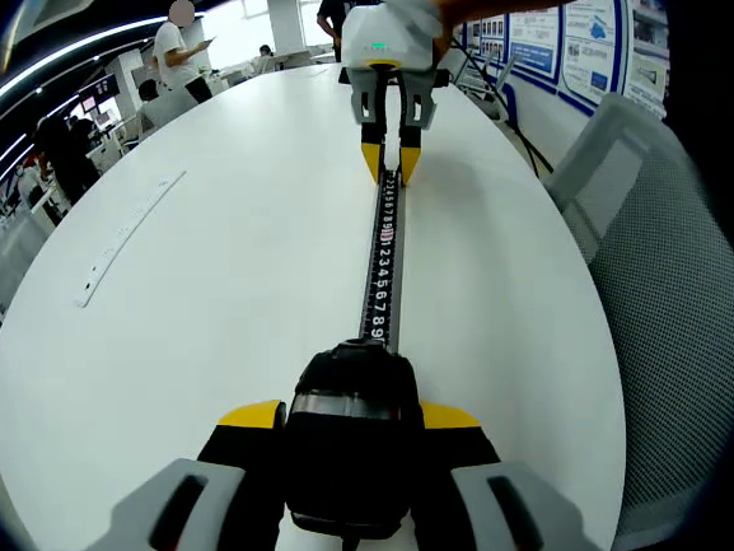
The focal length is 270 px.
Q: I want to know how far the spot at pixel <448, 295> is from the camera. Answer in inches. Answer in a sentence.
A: Relative to the camera, the spot at pixel <448, 295> sits at a depth of 7.5 inches.
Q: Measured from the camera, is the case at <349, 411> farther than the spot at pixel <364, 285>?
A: no
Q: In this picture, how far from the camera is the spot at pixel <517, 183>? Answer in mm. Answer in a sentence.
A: In camera coordinates, the spot at pixel <517, 183> has a depth of 290 millimetres.
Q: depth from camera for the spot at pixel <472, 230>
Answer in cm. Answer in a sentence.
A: Along the camera's viewing axis, the spot at pixel <472, 230> is 23.4 centimetres out.
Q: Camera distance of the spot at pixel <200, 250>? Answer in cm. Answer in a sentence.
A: Seen from the camera, the spot at pixel <200, 250> lies at a depth of 23.4 centimetres.
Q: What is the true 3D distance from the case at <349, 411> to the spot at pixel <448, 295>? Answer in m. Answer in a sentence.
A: The segment joining the case at <349, 411> and the spot at pixel <448, 295> has a length of 0.136 metres.
